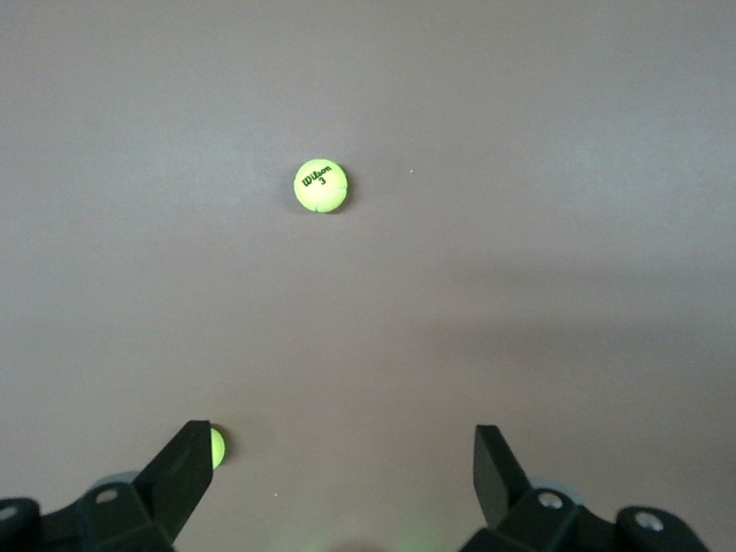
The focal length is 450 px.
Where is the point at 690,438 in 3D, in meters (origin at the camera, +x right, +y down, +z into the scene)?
(0.478, 0.236, 0.662)

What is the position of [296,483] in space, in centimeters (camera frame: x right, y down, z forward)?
(-11.7, 31.5, 68.9)

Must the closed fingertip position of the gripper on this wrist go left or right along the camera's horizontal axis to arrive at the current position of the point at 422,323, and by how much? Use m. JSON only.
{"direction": "right", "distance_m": 0.084}

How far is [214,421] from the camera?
678 millimetres

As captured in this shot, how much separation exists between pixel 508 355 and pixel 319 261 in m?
0.31

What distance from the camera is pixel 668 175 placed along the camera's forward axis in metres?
0.61

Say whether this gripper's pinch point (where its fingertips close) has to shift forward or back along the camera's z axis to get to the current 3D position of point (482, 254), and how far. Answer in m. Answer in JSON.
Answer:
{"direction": "forward", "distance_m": 0.466}

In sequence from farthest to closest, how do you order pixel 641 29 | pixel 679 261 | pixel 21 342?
pixel 21 342
pixel 679 261
pixel 641 29

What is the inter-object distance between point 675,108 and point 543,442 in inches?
19.84

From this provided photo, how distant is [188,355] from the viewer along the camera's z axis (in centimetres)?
66.4

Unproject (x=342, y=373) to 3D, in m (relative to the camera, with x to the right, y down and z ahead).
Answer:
(-0.044, 0.137, 0.661)

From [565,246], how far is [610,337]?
15.1 cm

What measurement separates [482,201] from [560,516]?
555mm

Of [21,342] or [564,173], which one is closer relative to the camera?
[564,173]

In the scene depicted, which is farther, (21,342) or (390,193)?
(21,342)

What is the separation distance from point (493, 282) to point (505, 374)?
0.14 metres

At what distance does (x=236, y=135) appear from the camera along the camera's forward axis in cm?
61.5

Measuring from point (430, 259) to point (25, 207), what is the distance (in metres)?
0.59

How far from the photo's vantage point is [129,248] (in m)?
0.64

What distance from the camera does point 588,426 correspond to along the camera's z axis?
0.66 meters

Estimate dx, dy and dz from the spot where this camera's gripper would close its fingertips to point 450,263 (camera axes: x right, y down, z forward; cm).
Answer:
(12.2, -8.6, 46.9)

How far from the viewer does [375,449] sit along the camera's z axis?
677 mm

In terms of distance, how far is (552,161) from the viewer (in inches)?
23.98

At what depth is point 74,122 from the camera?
0.62 metres

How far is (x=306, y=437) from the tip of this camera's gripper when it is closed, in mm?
550

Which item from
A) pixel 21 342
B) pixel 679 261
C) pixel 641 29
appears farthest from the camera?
pixel 21 342
